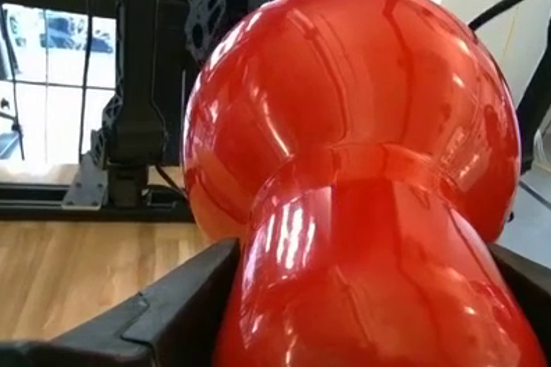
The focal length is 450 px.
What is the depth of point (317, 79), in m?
0.10
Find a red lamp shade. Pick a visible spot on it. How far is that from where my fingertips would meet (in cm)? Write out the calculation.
Where the fingertips would meet: pixel (349, 263), depth: about 11.0 cm
Red lamp shade: pixel (354, 145), depth: about 9.8 cm
Ahead = object depth - fingertip depth = 9.8 - 11.0 = -1.2 cm
Right of the fingertips: about 0.0 cm
Down from the fingertips: about -2.8 cm
Straight-line distance = sqrt(ahead^2 + right^2 + down^2) = sqrt((-1.2)^2 + 0.0^2 + (-2.8)^2) = 3.0 cm
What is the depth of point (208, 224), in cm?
12.2
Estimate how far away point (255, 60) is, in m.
0.11
